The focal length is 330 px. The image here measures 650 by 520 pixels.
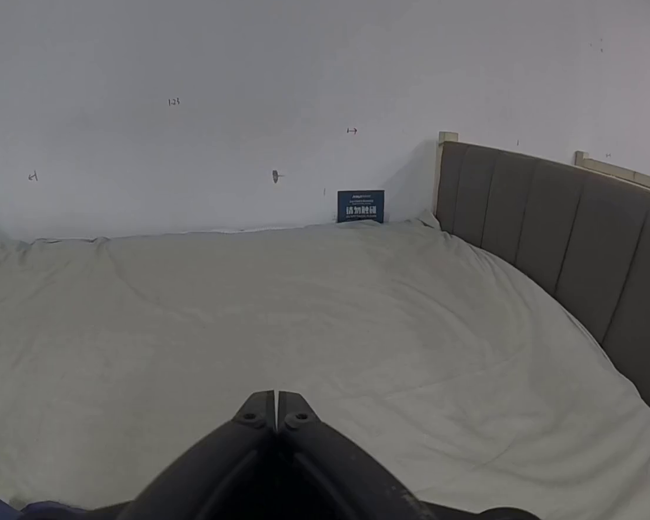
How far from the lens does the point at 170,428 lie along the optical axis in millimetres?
369

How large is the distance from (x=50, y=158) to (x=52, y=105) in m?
0.208

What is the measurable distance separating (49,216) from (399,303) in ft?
4.341

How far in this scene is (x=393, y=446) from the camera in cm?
37.0

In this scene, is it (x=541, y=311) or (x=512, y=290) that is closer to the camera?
(x=541, y=311)

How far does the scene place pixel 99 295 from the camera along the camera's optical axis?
0.659 meters

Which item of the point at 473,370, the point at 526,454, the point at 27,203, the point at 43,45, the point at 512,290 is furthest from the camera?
the point at 27,203

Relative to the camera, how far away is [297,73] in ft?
3.326

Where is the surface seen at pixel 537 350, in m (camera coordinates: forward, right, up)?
(0.497, 0.371, -0.155)

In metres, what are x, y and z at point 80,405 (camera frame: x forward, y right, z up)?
(0.368, -0.349, -0.219)

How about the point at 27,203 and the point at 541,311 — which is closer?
the point at 541,311

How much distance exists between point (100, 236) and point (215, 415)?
104.3 cm

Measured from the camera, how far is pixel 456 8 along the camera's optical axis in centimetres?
98.7

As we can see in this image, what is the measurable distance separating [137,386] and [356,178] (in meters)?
0.989

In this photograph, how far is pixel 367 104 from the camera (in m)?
1.095

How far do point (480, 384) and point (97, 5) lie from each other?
5.019ft

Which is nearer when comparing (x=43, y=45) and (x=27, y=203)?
(x=43, y=45)

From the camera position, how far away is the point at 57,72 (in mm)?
821

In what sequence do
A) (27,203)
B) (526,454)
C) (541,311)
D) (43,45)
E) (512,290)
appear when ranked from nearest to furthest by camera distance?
1. (526,454)
2. (541,311)
3. (512,290)
4. (43,45)
5. (27,203)

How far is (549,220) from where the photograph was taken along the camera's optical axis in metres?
0.621

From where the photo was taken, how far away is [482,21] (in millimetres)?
1017

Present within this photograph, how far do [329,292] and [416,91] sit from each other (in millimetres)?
853

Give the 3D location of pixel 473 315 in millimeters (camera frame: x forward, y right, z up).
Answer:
(615, 292, -107)
